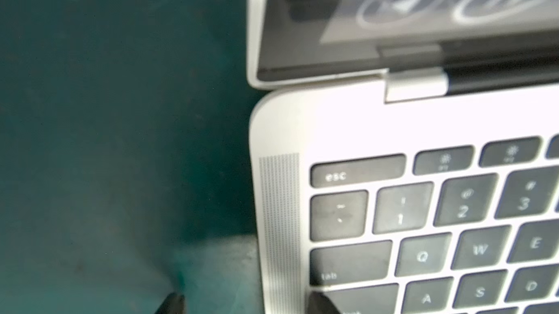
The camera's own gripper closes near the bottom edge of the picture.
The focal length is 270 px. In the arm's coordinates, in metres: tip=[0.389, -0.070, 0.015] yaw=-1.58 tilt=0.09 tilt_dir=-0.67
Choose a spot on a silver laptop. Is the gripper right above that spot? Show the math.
Silver laptop: pixel (445, 43)
Going straight down, the gripper lands at: (247, 293)
Error right in the image ≈ 0.049 m
Error up in the image ≈ 0.081 m
Image right, in the arm's axes = (cos(yaw), sin(yaw)) = (cos(-1.58), sin(-1.58)) = (-0.009, -1.000)
Image up, in the arm's axes = (-sin(yaw), cos(yaw)) = (1.000, -0.009)
Move = error right * image right + error up * image up = 0.049 * (-0.009, -1.000) + 0.081 * (1.000, -0.009) = (0.081, -0.050) m
New position = tip + move = (0.389, -0.070) + (0.081, -0.050) = (0.470, -0.120) m
Distance to move = sqrt(0.081^2 + (-0.050)^2) = 0.095 m
Lined up (within 0.02 m)? 0.095 >= 0.02, so no
